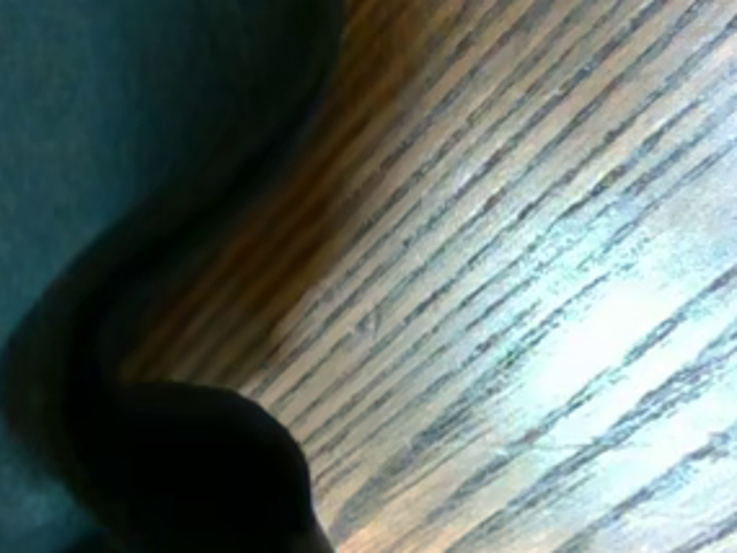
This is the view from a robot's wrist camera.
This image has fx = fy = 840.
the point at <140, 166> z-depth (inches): 3.7
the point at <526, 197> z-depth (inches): 3.8
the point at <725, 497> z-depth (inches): 4.6
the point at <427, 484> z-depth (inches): 4.7
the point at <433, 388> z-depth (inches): 4.4
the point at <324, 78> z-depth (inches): 3.5
